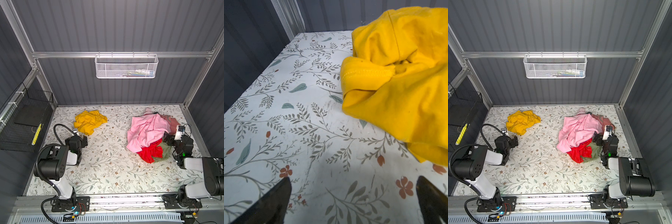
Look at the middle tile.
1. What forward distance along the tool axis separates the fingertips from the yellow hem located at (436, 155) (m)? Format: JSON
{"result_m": 0.024}
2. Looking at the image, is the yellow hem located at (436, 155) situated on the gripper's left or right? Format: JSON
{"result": "right"}
